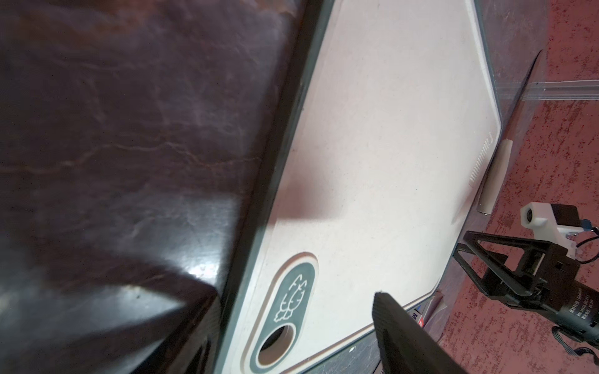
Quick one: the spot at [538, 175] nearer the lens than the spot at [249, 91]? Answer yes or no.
No
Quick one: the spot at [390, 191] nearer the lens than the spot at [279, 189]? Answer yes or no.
No
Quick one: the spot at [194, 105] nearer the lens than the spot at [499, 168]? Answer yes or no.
Yes
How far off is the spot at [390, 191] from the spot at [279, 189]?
0.093 m
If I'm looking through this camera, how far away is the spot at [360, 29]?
0.091 m
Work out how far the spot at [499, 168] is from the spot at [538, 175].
0.348 m
